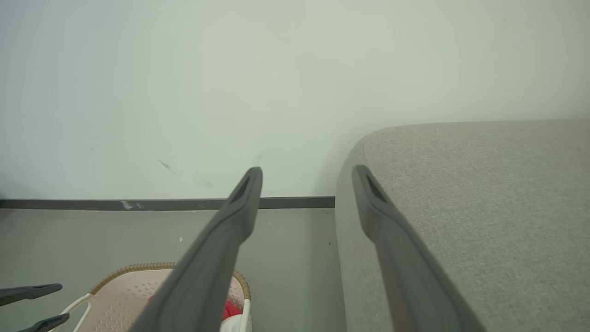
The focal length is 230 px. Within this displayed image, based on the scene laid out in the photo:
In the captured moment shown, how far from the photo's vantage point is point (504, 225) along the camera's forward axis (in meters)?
0.20

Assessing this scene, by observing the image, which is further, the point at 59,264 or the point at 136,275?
the point at 59,264

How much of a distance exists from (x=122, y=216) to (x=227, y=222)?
2.834 ft

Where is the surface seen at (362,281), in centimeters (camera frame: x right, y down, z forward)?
(7.7, 13.3, 25.9)

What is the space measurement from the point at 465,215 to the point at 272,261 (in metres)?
0.47

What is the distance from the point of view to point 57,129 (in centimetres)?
57.8

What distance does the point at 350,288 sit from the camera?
300 millimetres

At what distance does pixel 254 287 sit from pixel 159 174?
41.4cm

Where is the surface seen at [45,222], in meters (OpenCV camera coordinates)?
(-0.837, 0.191, 0.729)

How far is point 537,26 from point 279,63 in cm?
46.5

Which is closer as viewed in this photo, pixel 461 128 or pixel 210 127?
pixel 461 128

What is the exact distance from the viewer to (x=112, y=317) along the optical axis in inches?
16.01

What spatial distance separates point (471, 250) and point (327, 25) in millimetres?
396

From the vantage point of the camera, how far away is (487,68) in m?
0.43

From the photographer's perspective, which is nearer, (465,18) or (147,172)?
(465,18)

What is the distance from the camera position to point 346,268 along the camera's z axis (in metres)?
0.33

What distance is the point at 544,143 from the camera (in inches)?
11.32

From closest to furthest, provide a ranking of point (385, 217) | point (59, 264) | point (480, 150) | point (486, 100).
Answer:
point (385, 217), point (480, 150), point (486, 100), point (59, 264)

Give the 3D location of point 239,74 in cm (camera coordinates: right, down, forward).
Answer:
(-11.4, -18.6, 46.7)

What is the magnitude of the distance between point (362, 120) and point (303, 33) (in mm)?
221

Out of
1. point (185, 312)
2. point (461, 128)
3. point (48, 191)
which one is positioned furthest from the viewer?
point (48, 191)

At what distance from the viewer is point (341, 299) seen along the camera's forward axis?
49.7cm

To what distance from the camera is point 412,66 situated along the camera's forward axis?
0.44 meters
